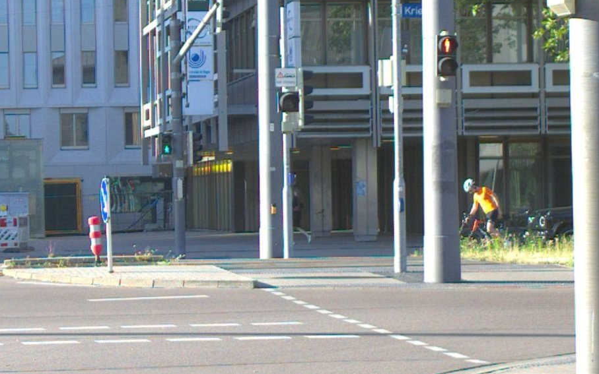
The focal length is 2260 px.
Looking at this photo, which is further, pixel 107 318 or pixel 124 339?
pixel 107 318

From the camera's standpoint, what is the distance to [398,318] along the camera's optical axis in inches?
953

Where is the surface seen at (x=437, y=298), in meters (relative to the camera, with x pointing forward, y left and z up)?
(27.09, -1.64, -1.32)

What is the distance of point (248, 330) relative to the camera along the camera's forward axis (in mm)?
22885

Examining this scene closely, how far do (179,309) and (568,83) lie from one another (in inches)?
1676

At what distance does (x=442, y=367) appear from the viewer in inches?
735

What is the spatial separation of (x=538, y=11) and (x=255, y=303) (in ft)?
141

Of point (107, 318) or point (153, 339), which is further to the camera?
point (107, 318)

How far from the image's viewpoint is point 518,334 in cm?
2240

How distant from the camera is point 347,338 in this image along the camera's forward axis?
21.8 m

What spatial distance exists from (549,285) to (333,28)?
144 ft

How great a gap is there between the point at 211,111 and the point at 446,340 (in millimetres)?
45857

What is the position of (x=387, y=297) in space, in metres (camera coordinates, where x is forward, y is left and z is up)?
(27.32, -1.05, -1.32)

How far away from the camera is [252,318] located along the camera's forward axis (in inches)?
958

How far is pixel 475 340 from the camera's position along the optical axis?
70.9 feet

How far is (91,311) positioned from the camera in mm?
25383

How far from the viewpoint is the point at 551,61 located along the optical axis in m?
67.3

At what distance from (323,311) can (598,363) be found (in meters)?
6.83

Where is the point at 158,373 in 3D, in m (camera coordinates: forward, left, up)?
(17.96, 1.12, -1.48)

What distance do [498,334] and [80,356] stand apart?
185 inches
